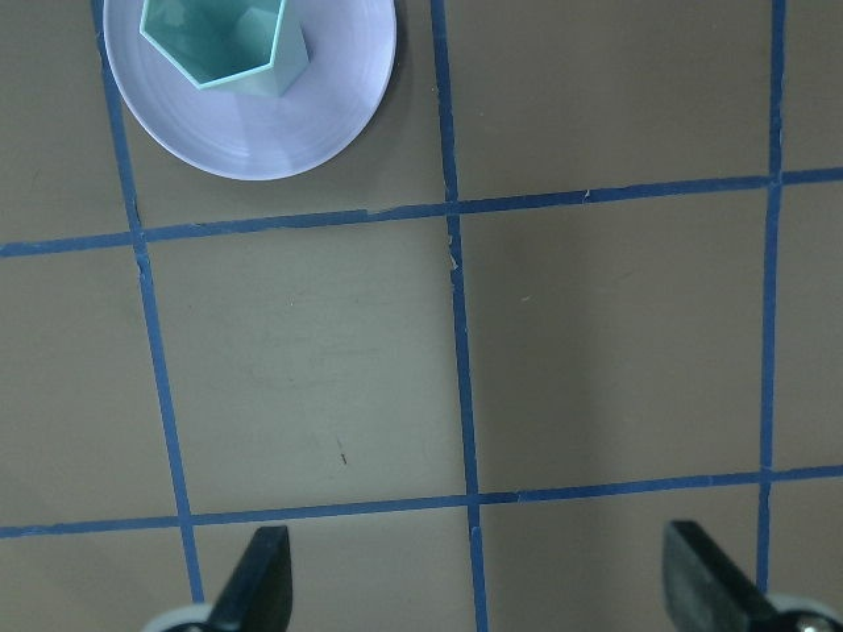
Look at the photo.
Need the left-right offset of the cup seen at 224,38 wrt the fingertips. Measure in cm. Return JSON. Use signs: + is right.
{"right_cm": -15.7}
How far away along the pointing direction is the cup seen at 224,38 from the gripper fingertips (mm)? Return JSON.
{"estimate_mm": 298}
